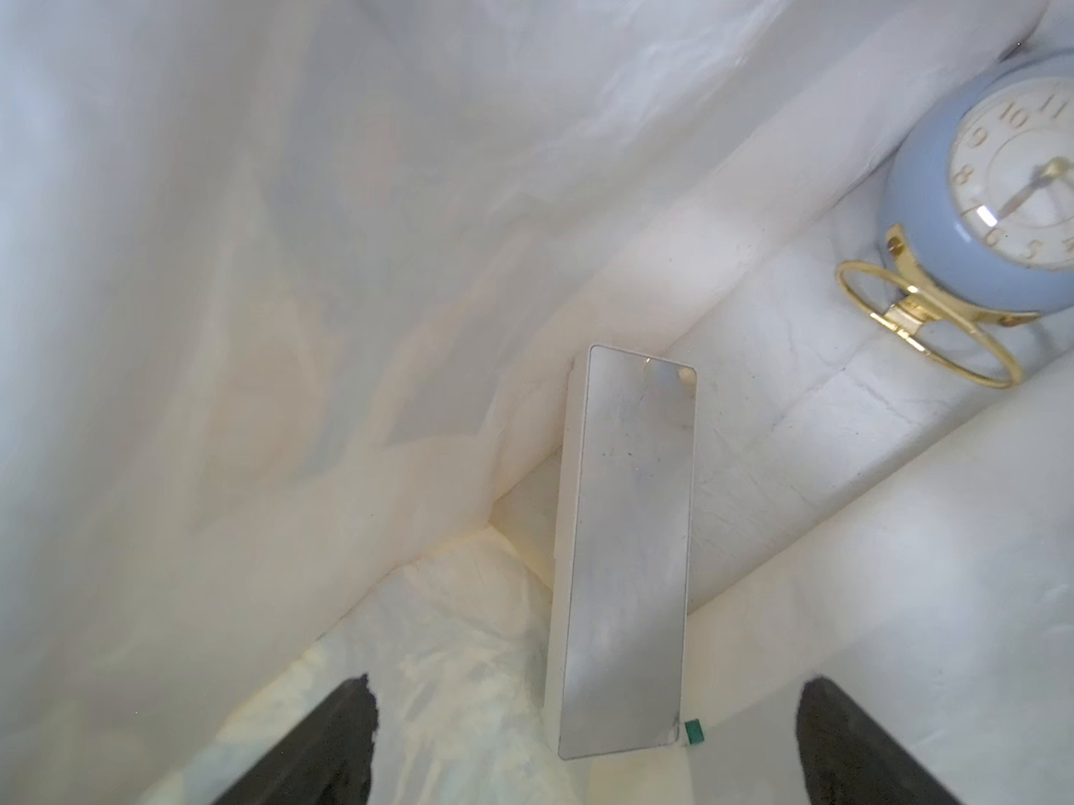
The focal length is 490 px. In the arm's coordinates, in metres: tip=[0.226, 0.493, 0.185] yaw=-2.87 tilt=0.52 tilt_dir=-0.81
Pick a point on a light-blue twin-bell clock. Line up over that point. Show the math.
Light-blue twin-bell clock: pixel (1040, 180)
Going straight down, the gripper lands at: (663, 547)
Error right in the picture ≈ 0.132 m
Error up in the picture ≈ 0.132 m
Picture right, in the arm's axes = (cos(yaw), sin(yaw)) = (cos(-2.87), sin(-2.87)) = (-0.963, -0.268)
Picture up, in the arm's axes = (-sin(yaw), cos(yaw)) = (0.268, -0.963)
Move = error right * picture right + error up * picture up = 0.132 * (-0.963, -0.268) + 0.132 * (0.268, -0.963) = (-0.092, -0.162) m
New position = tip + move = (0.226, 0.493) + (-0.092, -0.162) = (0.134, 0.331) m
Distance to move = sqrt((-0.092)^2 + (-0.162)^2) = 0.186 m
Lined up before the move (within 0.02 m)? 0.186 >= 0.02, so no
